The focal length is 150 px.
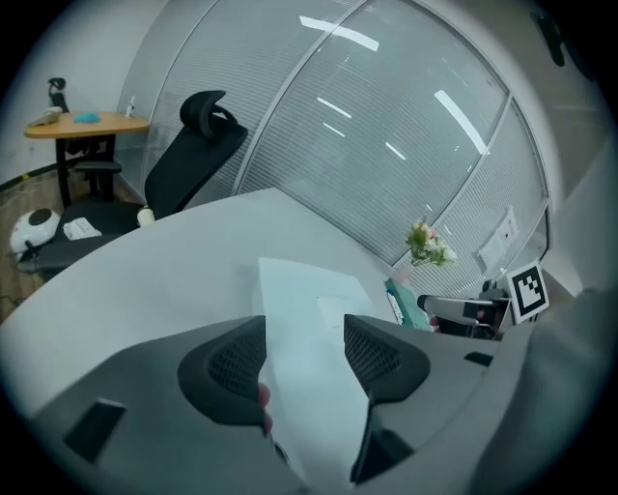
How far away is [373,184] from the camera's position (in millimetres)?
718

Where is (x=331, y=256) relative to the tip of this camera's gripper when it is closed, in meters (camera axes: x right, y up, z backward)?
(0.072, 0.015, -0.411)

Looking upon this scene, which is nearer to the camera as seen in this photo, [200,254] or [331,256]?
[200,254]

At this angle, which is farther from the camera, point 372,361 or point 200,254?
point 200,254

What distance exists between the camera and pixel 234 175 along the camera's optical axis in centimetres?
78.4

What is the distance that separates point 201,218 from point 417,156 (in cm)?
97.8

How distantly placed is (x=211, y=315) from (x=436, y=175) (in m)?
1.088

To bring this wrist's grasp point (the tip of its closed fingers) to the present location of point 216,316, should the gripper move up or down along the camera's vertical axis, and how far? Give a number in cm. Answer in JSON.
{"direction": "down", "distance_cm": 4.6}

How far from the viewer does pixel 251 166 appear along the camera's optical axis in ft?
2.491

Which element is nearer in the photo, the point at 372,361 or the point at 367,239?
the point at 372,361

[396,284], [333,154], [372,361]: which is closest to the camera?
[372,361]

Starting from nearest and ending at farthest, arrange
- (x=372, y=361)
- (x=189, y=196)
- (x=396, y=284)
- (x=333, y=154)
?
(x=372, y=361)
(x=189, y=196)
(x=396, y=284)
(x=333, y=154)

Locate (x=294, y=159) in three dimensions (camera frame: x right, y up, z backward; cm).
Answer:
(-8.2, 46.6, -71.5)

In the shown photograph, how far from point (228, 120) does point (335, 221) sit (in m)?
0.717

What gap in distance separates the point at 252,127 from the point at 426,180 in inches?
39.66

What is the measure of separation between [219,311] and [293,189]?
0.739 m

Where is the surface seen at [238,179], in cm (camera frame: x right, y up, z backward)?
(-43.0, 40.2, -78.8)

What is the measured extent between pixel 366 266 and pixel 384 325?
0.616 meters

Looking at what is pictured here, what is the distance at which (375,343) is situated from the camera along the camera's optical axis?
6.4 cm

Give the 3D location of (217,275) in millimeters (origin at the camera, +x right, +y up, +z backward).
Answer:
(-156, -49, -223)

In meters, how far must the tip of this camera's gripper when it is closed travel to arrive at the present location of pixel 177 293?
0.203

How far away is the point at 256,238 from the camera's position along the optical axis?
358 millimetres

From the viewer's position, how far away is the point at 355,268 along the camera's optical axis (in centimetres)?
56.0

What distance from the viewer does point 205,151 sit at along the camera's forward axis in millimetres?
379

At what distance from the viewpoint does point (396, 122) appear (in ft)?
1.796

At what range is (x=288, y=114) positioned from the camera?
605 millimetres

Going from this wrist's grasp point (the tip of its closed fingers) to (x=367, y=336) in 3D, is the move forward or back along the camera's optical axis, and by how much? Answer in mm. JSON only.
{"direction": "back", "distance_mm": 40}
